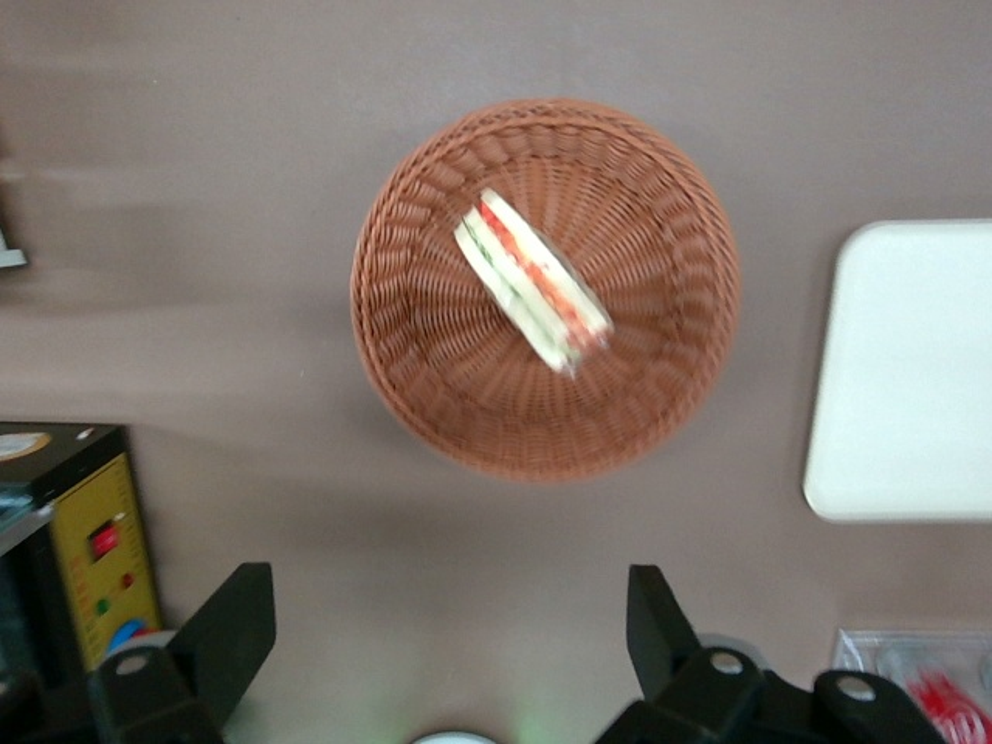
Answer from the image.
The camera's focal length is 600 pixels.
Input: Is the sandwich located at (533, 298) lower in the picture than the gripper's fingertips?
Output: No.
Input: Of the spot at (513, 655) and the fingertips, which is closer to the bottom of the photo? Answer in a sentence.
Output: The spot at (513, 655) is closer to the bottom edge than the fingertips.
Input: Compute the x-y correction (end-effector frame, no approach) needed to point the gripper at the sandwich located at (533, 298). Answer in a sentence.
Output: In the wrist camera view, aligning the jaws with the sandwich located at (533, 298) takes a move of 3.6cm to the right and 6.6cm up.
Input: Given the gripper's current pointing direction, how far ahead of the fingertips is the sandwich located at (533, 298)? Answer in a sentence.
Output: The along-axis distance from the fingertips to the sandwich located at (533, 298) works out to 26.0cm.
